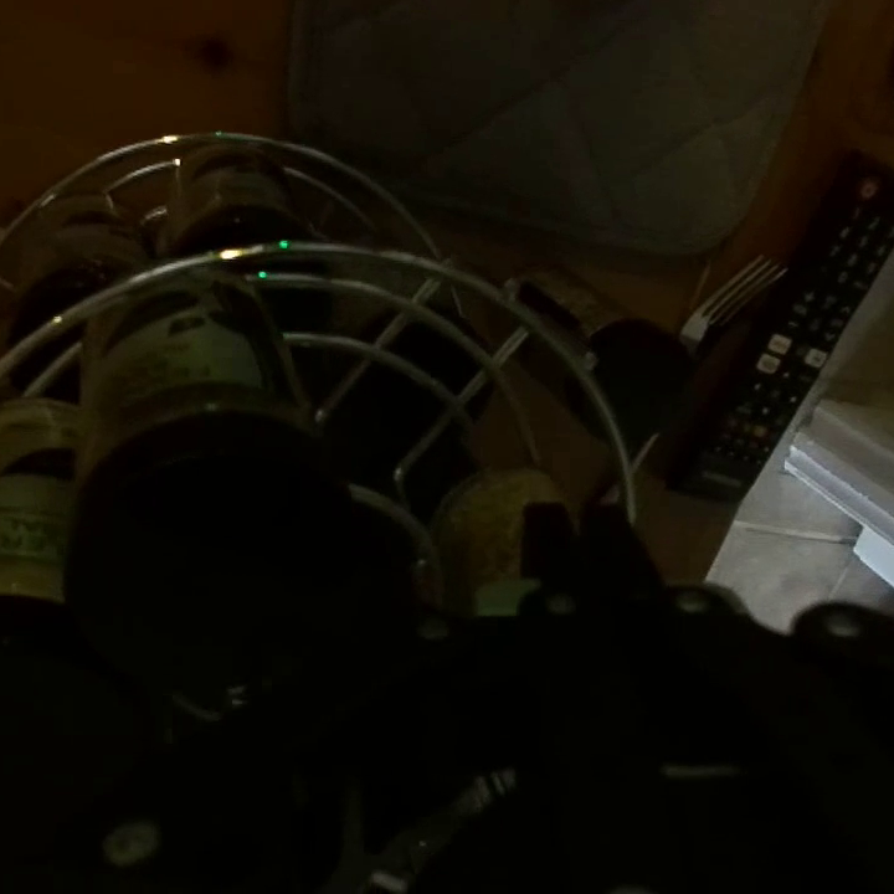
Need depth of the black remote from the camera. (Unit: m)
0.395
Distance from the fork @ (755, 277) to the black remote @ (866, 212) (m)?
0.052
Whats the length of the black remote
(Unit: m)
0.167
